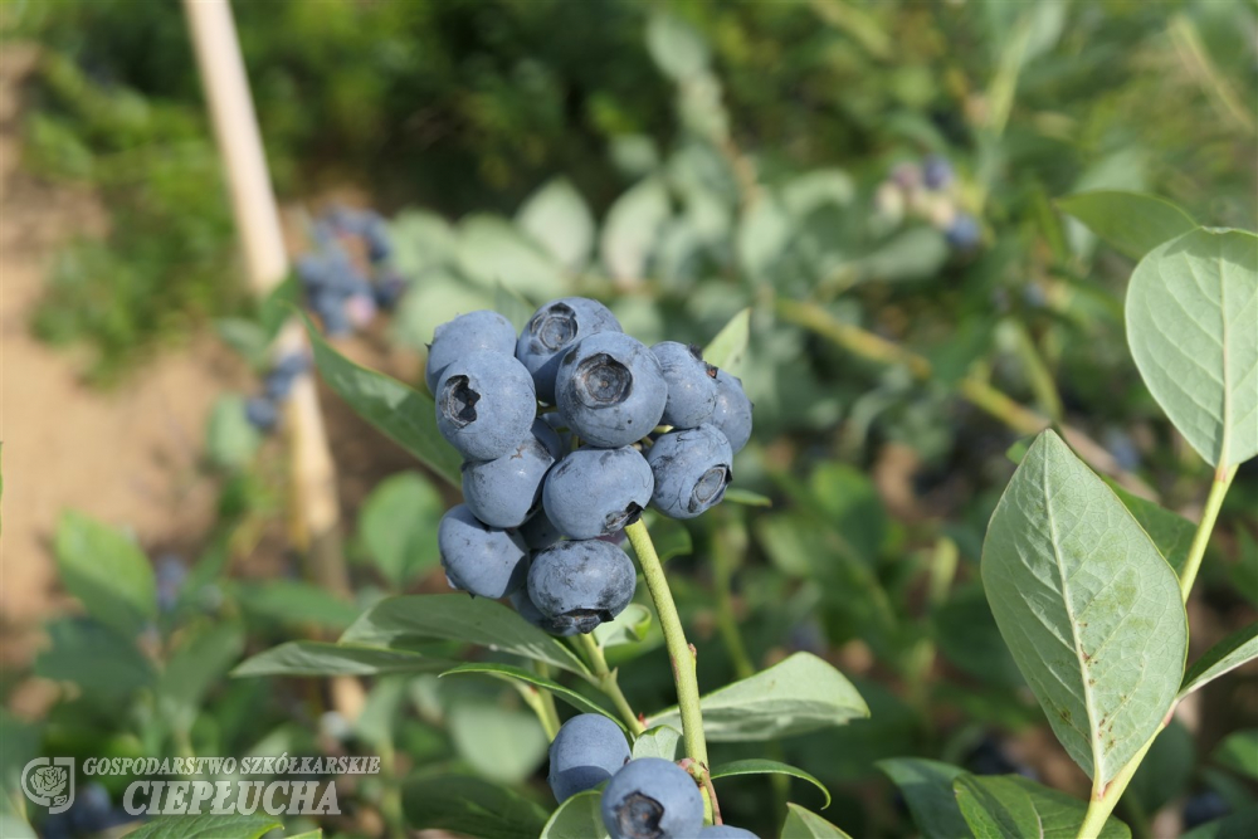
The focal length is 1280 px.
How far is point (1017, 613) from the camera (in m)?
0.208
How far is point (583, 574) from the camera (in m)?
0.201
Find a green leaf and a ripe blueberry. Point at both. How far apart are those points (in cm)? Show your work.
Green leaf: pixel (1085, 608), depth ≈ 20.1 cm
Ripe blueberry: pixel (610, 390), depth ≈ 19.3 cm
Gap across the image ≈ 8.2 cm
Depth gap = 20.1 - 19.3 = 0.8 cm
Straight-line distance = sqrt(gap across the image^2 + depth gap^2) = sqrt(8.2^2 + 0.8^2) = 8.2 cm
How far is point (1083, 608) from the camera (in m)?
0.201
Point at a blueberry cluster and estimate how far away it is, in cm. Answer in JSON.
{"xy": [573, 453], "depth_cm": 19.8}
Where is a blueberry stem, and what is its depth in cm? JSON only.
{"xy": [673, 647], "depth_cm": 19.4}
